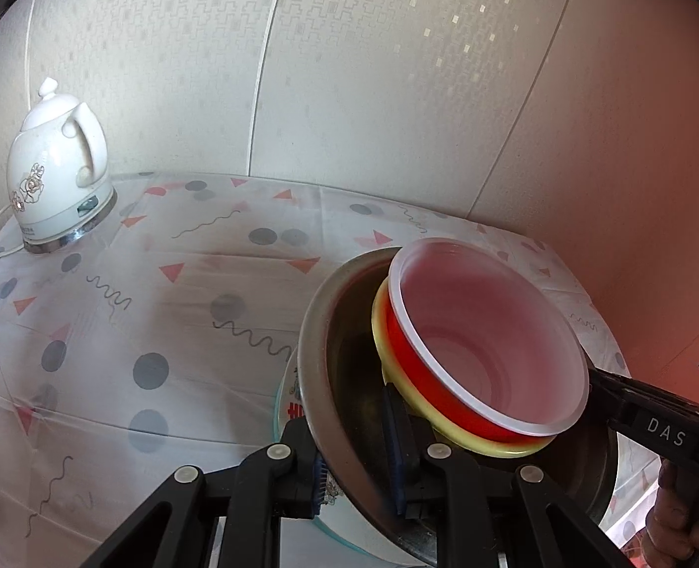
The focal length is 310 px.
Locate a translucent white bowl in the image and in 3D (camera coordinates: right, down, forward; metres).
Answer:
(488,343), at (0.083, 0.034, 0.167)

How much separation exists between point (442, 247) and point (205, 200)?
12.35 inches

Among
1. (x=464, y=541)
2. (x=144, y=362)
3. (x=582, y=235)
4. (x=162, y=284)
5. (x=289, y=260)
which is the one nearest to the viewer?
(x=464, y=541)

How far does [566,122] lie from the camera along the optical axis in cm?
39.9

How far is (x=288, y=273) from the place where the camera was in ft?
0.951

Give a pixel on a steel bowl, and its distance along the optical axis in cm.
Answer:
(324, 363), 10.0 cm

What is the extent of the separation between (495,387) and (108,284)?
32.8 centimetres

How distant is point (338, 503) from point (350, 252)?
254 millimetres

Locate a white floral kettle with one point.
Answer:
(56, 164)

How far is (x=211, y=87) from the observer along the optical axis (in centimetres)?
31.0

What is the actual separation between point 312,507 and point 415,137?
465 mm

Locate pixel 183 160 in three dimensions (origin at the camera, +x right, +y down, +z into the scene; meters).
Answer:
(-0.242, -0.186, 0.373)

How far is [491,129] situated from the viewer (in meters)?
0.414

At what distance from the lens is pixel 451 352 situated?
0.162 meters

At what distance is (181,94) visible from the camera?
0.303 metres

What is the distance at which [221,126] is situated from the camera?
35.5 centimetres

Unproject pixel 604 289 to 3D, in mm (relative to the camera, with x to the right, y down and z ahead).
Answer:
(918, -5, 820)

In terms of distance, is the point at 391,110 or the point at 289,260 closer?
the point at 289,260

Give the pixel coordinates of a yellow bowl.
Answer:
(384, 348)

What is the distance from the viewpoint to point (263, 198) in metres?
0.376

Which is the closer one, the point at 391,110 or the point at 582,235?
the point at 391,110
